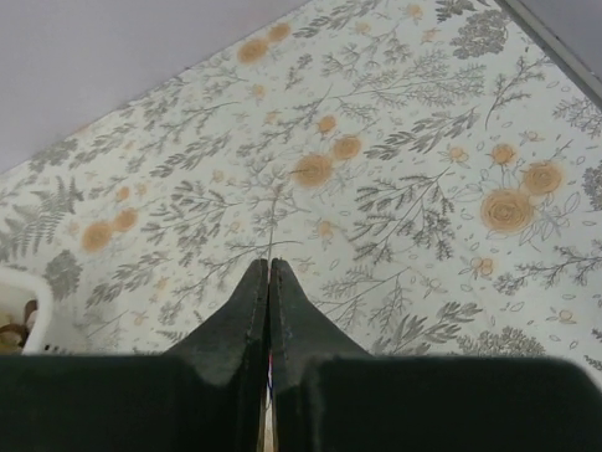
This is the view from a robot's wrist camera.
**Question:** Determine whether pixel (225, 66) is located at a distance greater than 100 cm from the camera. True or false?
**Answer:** False.

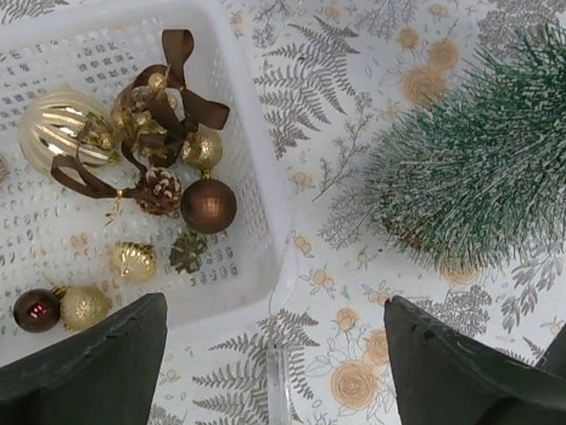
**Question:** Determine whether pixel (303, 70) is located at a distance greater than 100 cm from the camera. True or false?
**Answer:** False.

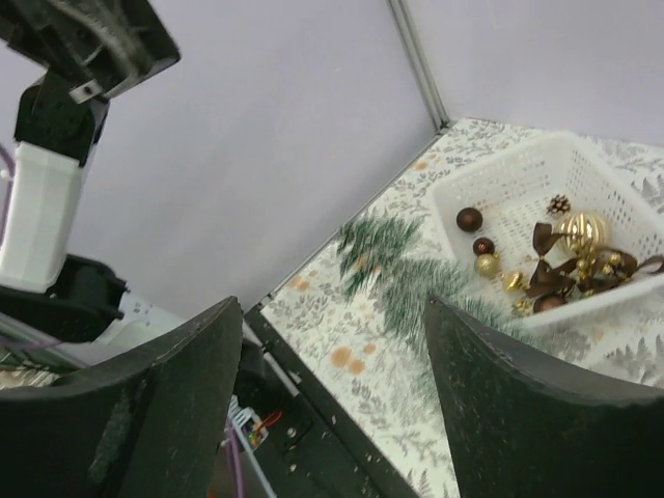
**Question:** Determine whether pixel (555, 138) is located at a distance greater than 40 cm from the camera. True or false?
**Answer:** True.

